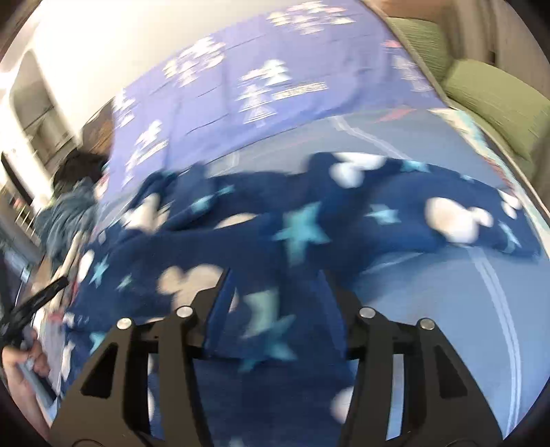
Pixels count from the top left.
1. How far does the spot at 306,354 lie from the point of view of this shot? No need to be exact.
117 millimetres
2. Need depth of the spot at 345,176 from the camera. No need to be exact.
206 millimetres
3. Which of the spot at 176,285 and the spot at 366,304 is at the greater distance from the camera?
The spot at 176,285
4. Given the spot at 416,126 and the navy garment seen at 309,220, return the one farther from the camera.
The spot at 416,126
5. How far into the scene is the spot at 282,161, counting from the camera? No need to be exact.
440 millimetres
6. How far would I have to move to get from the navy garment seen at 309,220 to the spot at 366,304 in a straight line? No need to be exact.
87 millimetres
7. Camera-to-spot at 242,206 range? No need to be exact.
240 millimetres
